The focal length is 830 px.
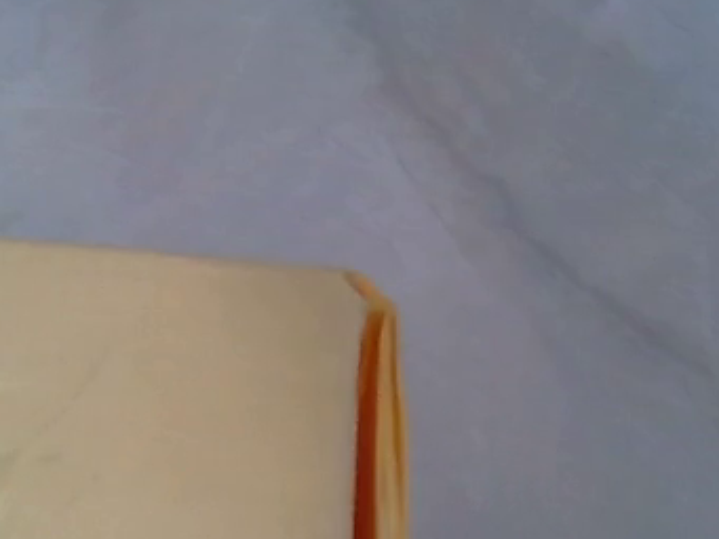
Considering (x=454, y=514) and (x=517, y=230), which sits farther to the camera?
(x=517, y=230)

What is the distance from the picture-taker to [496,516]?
153 millimetres

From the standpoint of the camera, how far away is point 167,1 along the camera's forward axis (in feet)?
0.713

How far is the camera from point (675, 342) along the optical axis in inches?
7.07

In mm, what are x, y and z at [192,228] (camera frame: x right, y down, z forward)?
(-36, -9, 180)

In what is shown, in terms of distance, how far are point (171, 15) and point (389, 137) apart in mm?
66

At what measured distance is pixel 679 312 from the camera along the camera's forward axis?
0.604ft

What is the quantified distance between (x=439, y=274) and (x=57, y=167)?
0.290 ft

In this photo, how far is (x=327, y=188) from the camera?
190 millimetres

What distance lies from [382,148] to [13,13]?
0.326ft

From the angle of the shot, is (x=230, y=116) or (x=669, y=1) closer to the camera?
(x=230, y=116)

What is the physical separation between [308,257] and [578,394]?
63 mm

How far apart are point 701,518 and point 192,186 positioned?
0.411ft

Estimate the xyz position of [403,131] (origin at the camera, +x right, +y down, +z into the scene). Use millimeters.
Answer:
(10, -33, 202)

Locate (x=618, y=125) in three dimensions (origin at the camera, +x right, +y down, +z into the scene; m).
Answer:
(0.064, -0.035, 0.212)

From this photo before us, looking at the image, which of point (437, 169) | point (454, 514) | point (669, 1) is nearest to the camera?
point (454, 514)

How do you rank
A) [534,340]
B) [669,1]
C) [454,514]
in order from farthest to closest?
[669,1], [534,340], [454,514]

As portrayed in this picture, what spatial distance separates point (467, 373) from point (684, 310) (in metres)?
0.053

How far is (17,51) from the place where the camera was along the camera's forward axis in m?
0.202

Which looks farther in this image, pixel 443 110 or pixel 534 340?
pixel 443 110

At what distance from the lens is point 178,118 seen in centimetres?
19.6

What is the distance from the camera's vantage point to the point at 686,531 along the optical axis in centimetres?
15.7

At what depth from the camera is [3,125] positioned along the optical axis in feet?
0.619
